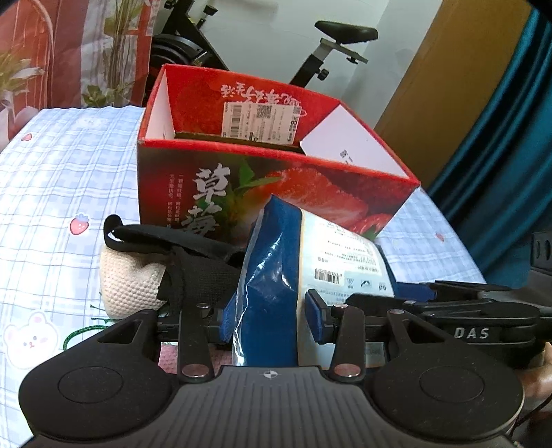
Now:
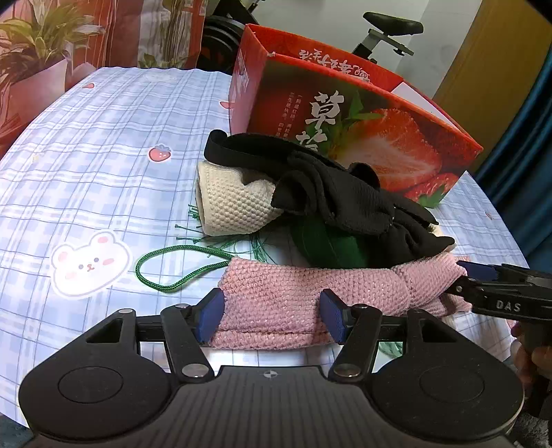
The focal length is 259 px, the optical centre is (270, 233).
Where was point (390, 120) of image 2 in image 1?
[292, 180]
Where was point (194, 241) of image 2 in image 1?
[105, 321]
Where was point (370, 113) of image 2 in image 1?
[265, 178]
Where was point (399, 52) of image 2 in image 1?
[353, 60]
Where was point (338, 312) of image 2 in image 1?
on the gripper
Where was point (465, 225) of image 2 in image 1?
[407, 257]
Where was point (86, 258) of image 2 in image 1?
[27, 336]
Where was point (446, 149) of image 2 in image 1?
[371, 193]
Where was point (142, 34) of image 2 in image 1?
[83, 67]
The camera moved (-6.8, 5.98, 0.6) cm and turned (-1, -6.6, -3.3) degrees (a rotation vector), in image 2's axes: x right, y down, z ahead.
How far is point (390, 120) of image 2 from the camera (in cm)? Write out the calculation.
In image 1: (292, 180)
Lens distortion: too large to triangulate
Depth ≈ 21.0 cm
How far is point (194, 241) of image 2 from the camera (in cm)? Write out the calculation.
In image 1: (105, 321)
Lens distortion: too large to triangulate
Depth ≈ 19.5 cm
